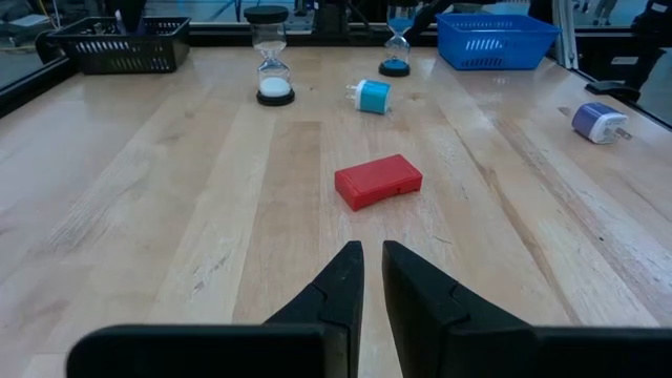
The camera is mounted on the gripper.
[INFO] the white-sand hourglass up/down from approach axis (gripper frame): 7 centimeters up.
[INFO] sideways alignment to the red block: 2 centimeters to the right.
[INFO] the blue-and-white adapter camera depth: 37 centimeters.
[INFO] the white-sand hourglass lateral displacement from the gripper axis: 8 centimeters to the left.
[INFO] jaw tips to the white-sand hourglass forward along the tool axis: 32 centimeters.
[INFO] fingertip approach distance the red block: 15 centimeters.
